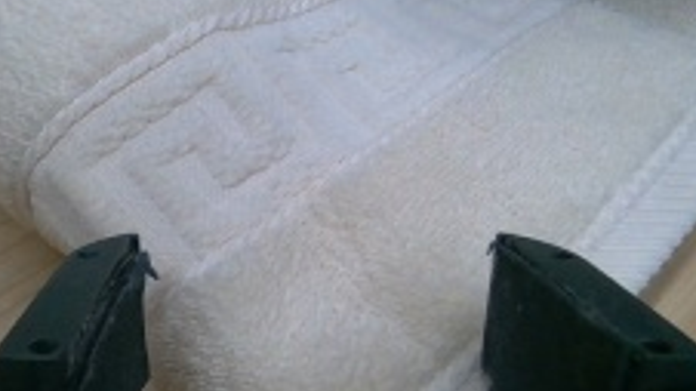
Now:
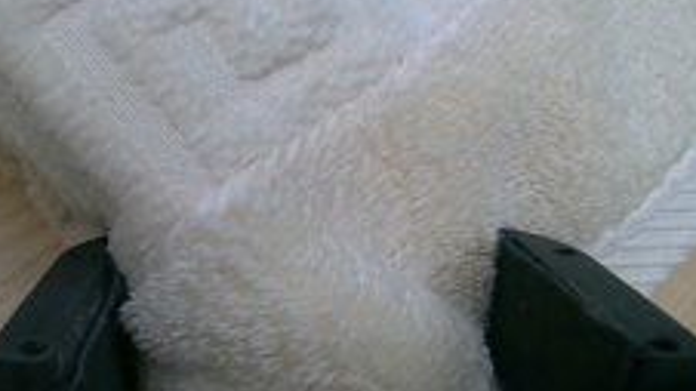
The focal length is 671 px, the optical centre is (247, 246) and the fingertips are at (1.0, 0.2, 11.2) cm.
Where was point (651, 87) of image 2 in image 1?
[569, 157]
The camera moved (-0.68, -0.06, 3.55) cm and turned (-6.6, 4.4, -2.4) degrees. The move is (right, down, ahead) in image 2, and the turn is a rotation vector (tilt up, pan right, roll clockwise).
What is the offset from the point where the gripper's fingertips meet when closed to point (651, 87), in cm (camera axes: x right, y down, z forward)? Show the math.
In image 1: (569, 157)
Lens distortion: small
Without the rotation = (569, 157) rotated by (6.6, -4.4, 2.4) degrees = (519, 94)
Shift in x = 519 − 651 = -132 px
Pixels from centre = 519 − 247 = 272 px
Depth = (focal length × move right − pixels from centre × move ahead) ÷ shift = (671 × (-0.68) − 272 × 3.55) ÷ (-132) = (-456.28 − 965.6) ÷ (-132) = -1421.88 ÷ (-132) = 10.8 cm
Right of the camera = (x − centre x) × depth ÷ focal length = (651 − 247) × 10.8 ÷ 671 = 6.5 cm
Down from the camera = (y − centre y) × depth ÷ focal length = (87 − 246) × 10.8 ÷ 671 = -2.6 cm
From the fingertips = (right, down, depth) − fingertips = (6.5, -2.6, 10.8) − (1.0, 0.2, 11.2) = (5.5, -2.8, -0.4) cm
If I closed now, would that point be between the fingertips? no
